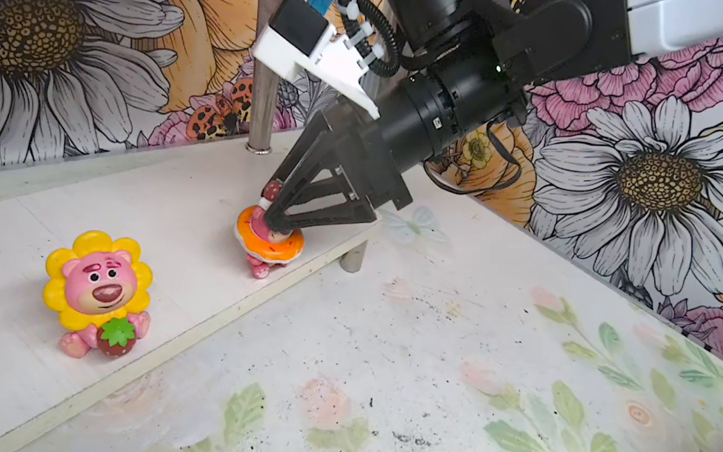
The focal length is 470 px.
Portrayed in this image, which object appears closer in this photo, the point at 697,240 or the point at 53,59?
the point at 53,59

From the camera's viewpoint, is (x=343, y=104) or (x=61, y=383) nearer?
(x=61, y=383)

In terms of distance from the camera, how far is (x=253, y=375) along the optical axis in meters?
0.384

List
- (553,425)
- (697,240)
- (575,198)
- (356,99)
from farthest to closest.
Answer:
(575,198) → (697,240) → (553,425) → (356,99)

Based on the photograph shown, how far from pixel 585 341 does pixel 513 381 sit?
136mm

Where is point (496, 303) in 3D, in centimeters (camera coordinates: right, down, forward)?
(16.0, 8.6, 54.6)

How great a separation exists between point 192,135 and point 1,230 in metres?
0.393

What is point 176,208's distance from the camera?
430 millimetres

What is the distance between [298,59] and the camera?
30.8 centimetres

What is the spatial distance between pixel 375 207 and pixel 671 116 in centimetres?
51.3

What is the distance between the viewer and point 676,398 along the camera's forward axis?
485 millimetres

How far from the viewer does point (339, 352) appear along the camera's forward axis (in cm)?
42.6

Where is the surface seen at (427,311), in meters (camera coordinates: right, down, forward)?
(0.072, 0.087, 0.503)

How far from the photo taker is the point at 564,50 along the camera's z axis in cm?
28.6

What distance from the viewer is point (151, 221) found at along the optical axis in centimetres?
40.7

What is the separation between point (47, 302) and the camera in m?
0.268

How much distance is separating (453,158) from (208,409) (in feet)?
2.135

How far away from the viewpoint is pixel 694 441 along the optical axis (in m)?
0.440

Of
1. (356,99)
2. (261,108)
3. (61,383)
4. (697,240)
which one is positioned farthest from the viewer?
(697,240)

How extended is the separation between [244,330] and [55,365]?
162mm

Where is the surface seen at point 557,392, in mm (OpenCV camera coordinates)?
(194, 154, 450)

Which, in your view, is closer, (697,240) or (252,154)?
(252,154)

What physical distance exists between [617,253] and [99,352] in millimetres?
698
